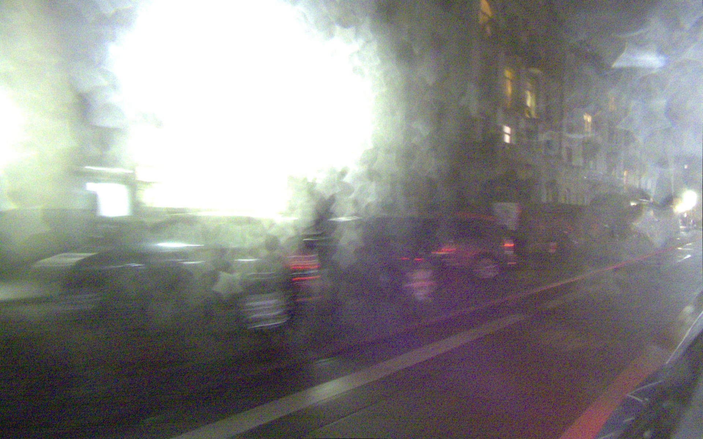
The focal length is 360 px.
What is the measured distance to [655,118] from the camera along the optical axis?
177 feet

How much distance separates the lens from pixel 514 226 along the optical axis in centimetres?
1380

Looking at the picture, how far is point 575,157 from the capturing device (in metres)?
33.2

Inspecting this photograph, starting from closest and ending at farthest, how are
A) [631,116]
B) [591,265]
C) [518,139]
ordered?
[591,265], [518,139], [631,116]

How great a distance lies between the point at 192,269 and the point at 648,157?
216 ft

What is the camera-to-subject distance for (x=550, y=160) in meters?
24.6

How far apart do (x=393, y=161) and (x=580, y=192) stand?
2442 centimetres

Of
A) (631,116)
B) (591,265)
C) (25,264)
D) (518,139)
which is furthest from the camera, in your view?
(631,116)

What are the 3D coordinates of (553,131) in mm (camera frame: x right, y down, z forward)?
(16841, -6569, 29654)

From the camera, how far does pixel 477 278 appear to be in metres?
8.60

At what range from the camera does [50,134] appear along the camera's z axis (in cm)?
1040

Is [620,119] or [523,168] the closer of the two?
[523,168]

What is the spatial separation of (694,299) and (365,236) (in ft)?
20.4

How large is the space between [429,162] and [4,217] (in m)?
16.7

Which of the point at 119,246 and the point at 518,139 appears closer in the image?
the point at 119,246

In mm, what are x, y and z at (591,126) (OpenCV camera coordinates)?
(23877, -8300, 35394)

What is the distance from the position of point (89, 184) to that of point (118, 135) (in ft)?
6.46

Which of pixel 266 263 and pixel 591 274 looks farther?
pixel 591 274

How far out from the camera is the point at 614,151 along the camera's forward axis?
38448mm

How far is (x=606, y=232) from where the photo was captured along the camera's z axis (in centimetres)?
1907

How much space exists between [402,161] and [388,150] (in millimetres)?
1131

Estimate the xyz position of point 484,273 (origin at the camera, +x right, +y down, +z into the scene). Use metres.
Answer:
(3.23, 1.31, 8.54)

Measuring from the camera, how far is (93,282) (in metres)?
4.71
